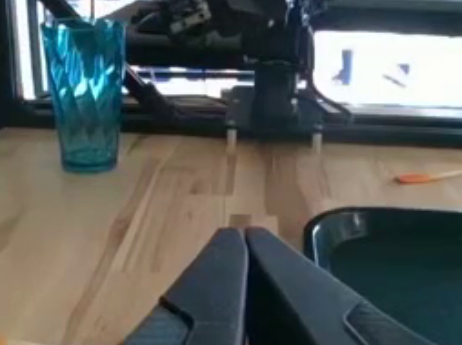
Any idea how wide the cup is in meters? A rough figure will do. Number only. 0.07
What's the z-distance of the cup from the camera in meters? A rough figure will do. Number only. 0.60
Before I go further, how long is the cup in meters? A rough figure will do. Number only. 0.16
